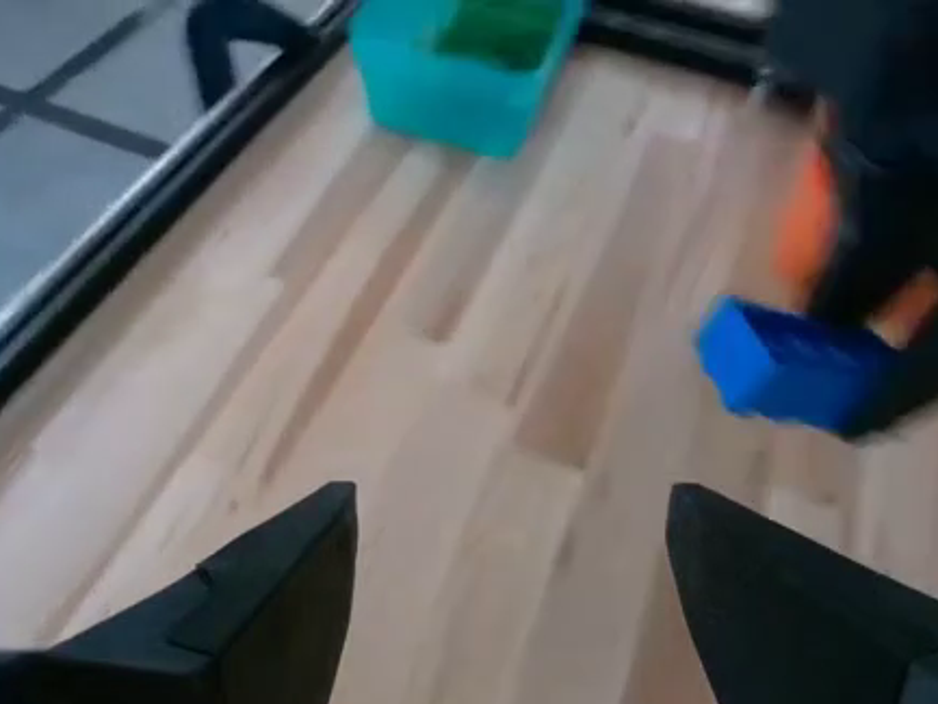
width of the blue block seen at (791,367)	3.0cm
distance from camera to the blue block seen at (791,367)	18.3cm
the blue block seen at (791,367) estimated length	4.9cm
